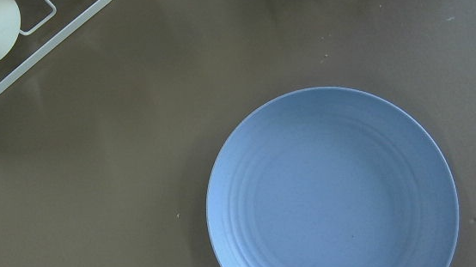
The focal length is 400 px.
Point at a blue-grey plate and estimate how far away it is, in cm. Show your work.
Location: (333, 206)
Edges: (207, 212), (458, 212)
Size in pixels = 458 - 207 = 251 px
True size ≈ 22.6 cm
Distance = focal length · true size / size in pixels = 400 · 22.6 / 251 = 36.0 cm
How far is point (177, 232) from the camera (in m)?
0.396
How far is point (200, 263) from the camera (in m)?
0.390
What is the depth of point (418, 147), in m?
0.371
